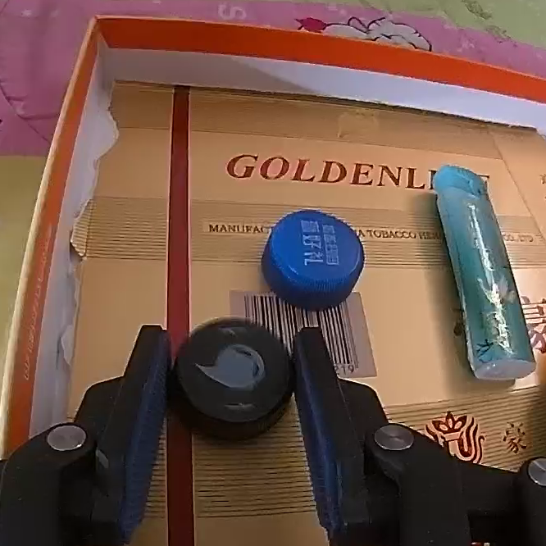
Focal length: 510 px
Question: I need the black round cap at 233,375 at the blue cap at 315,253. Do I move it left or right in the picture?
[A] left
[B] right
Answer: B

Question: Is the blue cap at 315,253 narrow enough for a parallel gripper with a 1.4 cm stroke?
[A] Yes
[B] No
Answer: B

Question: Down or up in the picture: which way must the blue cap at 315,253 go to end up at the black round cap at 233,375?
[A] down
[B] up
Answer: A

